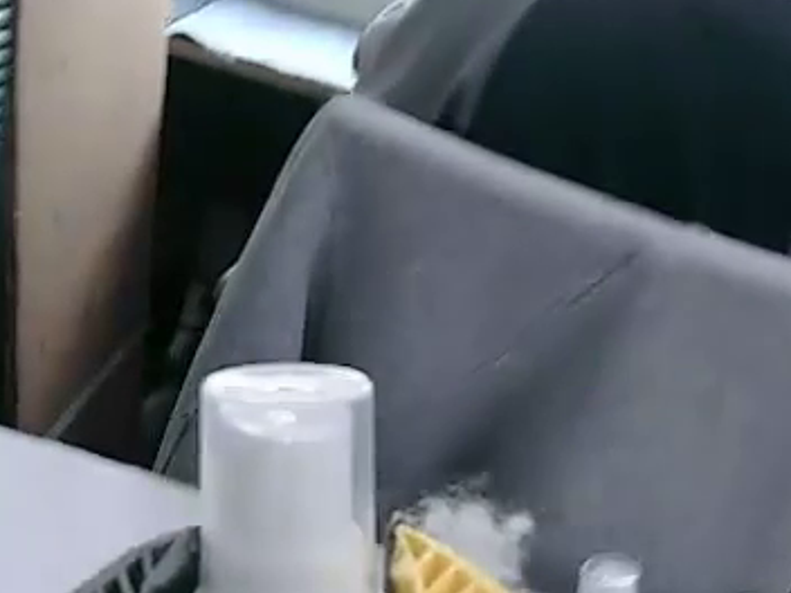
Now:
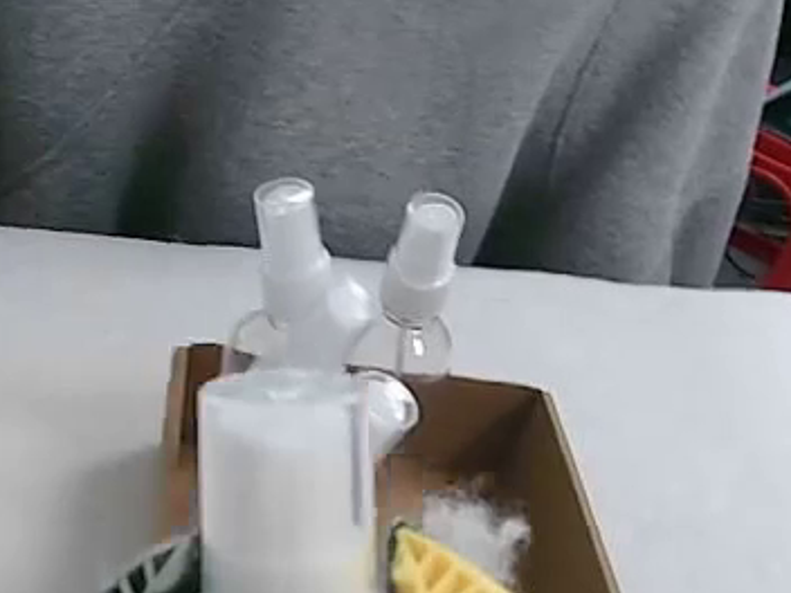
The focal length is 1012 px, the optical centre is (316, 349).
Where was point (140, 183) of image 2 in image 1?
hidden
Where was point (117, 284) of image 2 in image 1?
out of view
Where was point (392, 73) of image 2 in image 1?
[699, 446]
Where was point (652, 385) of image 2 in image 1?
out of view
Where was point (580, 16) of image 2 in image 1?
out of view
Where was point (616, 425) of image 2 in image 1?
out of view
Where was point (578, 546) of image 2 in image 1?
out of view
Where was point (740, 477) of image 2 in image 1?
out of view
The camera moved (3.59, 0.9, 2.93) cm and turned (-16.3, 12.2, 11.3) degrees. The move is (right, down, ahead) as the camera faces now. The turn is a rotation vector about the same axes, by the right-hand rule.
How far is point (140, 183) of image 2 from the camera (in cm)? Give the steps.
Same point in image 1: hidden, so can't triangulate
Depth ~ 54.8 cm
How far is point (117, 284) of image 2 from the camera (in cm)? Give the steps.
Same point in image 1: out of view, so can't triangulate
Depth ~ 48.4 cm
